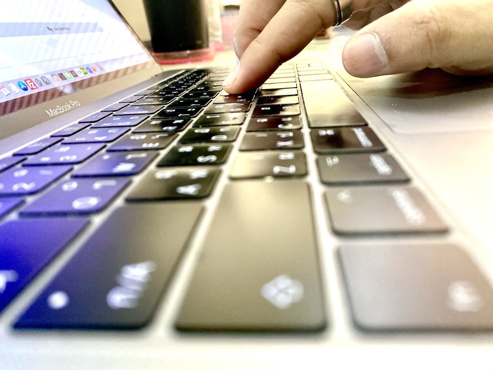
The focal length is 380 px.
Question: what is distance of the backlit keyboard key at (117, 271) to the camera
(in centimetres) Just the number.
Answer: 5.1

Question: what is distance of the surface at (163, 317) to the camera
(in centimetres) Just the number.
Answer: 4.5

Question: what is distance of the surface at (46, 275) to the camera
(in centimetres) Just the number.
Answer: 5.2

Question: what is distance of the surface at (217, 289) to the camera
(in centimetres) Just the number.
Answer: 4.7

Question: what is distance of the surface at (308, 251) to the camera
(in centimetres) Just the number.
Answer: 5.1

Question: Distance from the backlit keyboard key at (117, 271) to the surface at (217, 289)? (in centimetres) Just the number.
Answer: 1.4

Question: Estimate the distance that separates the surface at (163, 317) and the surface at (46, 275). (in centimetres) Just the number.
Answer: 1.9

